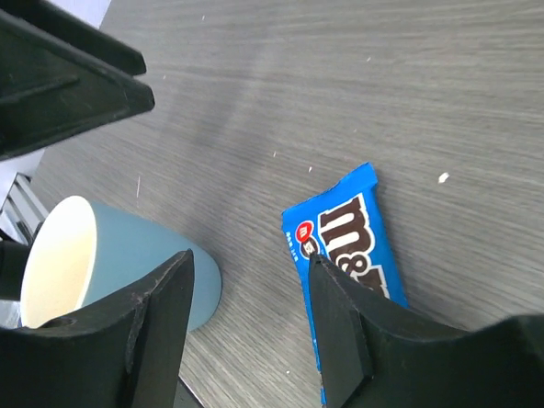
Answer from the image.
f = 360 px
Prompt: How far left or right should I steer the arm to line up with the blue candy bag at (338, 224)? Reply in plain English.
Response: Approximately 1.8 inches right.

